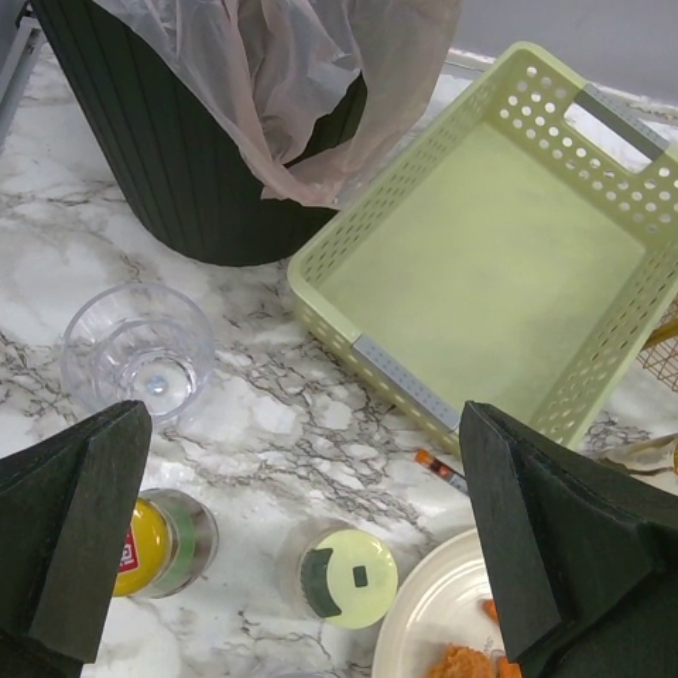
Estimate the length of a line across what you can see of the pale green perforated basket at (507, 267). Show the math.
Actual span ≈ 20.8 cm
Edge pixels: (396, 161), (633, 357)
Span in pixels = √((633 − 396)² + (357 − 161)²) = 308 px
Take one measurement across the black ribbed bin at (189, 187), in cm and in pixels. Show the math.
Actual span ≈ 19.7 cm
Edge pixels: (57, 56), (282, 258)
Span in pixels = √((282 − 57)² + (258 − 56)²) = 302 px
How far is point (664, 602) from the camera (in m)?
0.060
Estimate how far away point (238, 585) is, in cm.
36.1
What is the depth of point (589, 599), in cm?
7.7
